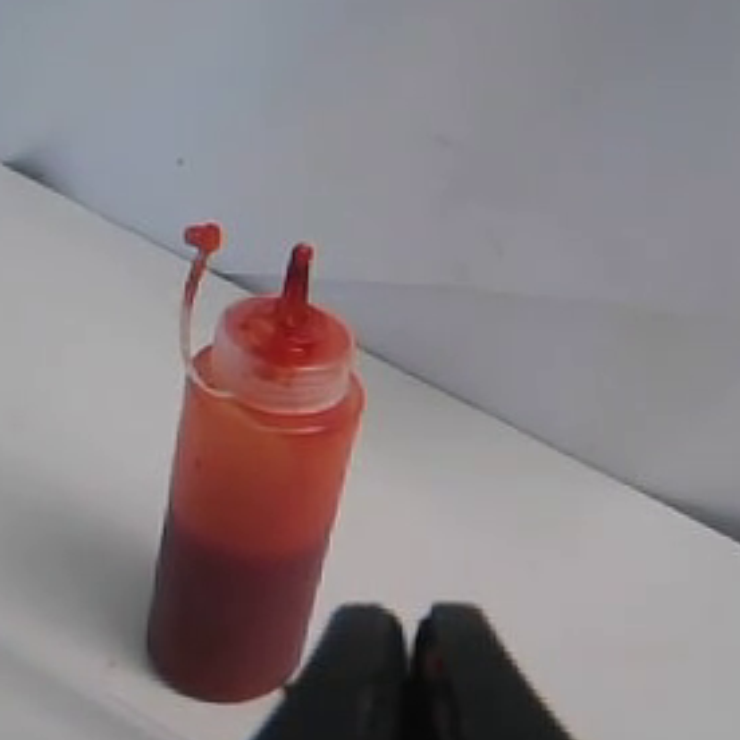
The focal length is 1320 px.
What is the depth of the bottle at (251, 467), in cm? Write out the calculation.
True size ≈ 6.5 cm
Edges: (175, 460), (343, 476)
Size in the image = √((343 - 175)² + (476 - 460)²) = 169 px
Distance = focal length · true size / size in the image = 1320 · 6.5 / 169 = 50.8 cm
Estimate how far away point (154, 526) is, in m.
0.650
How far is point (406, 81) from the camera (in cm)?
73.1
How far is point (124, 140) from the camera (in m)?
0.865
